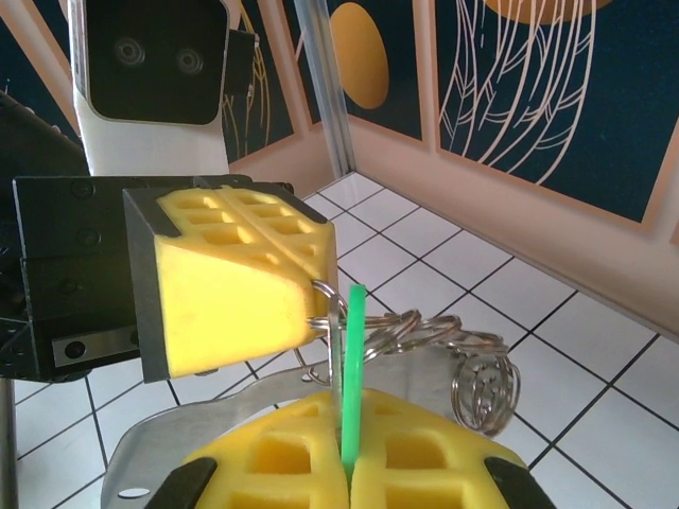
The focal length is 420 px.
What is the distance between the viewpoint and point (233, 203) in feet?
0.404

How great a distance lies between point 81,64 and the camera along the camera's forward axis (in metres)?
0.130

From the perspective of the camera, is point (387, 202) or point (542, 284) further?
point (387, 202)

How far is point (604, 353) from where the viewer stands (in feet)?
1.577

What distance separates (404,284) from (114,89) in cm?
52.5

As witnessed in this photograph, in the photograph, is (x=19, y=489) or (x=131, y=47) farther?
(x=19, y=489)

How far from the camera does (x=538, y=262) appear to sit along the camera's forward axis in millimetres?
613

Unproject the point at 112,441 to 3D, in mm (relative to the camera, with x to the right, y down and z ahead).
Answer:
(-284, 230, 521)

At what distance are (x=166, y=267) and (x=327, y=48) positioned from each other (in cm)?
78.4

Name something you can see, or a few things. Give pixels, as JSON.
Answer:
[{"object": "green key", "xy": [351, 361]}]

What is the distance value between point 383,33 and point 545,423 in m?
0.583

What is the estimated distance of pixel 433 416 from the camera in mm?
77

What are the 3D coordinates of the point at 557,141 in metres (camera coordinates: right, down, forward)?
(0.263, -0.141, 0.501)

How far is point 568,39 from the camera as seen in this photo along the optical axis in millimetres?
432

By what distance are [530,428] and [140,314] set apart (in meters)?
0.442

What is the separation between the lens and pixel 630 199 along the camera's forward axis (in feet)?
1.521

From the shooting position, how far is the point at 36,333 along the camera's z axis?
13.1cm

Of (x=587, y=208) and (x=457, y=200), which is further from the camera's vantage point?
(x=457, y=200)
